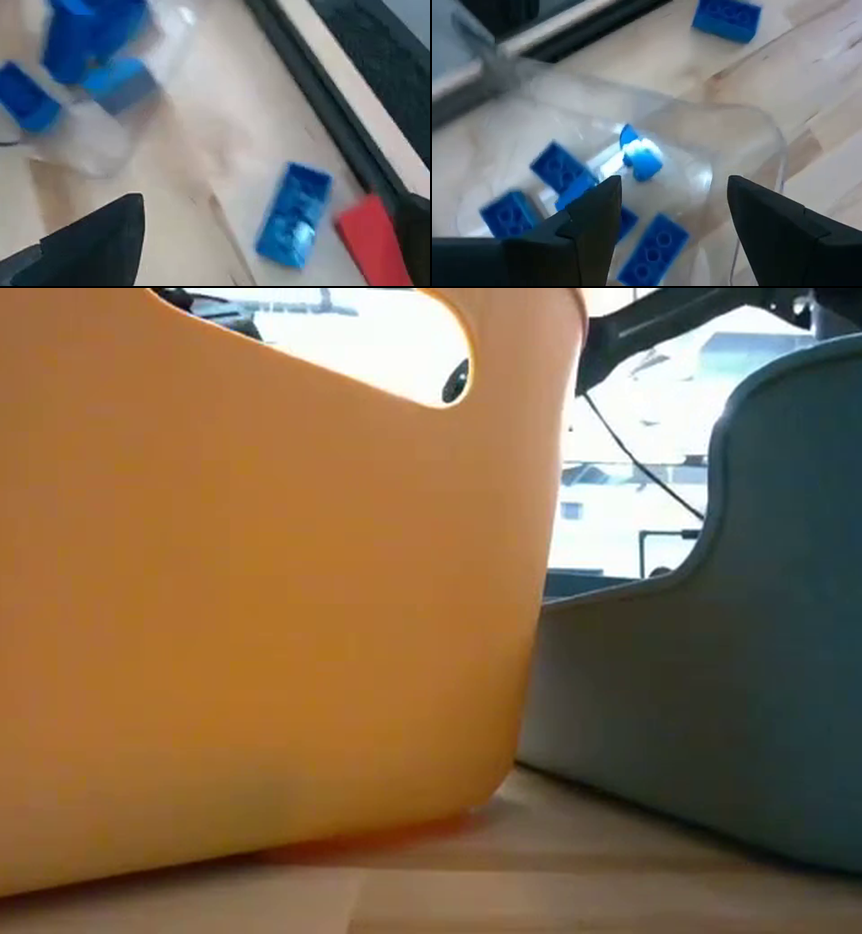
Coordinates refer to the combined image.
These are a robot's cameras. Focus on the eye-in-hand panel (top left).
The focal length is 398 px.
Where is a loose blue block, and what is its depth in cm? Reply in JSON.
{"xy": [294, 214], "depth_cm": 25.8}
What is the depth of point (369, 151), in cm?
26.8
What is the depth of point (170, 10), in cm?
35.9
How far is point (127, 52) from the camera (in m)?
0.35
